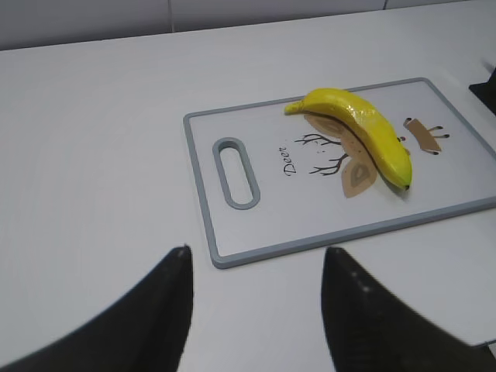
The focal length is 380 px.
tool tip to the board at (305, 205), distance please ~303 mm
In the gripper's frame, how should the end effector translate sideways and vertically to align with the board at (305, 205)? 57 mm to the right and 106 mm down
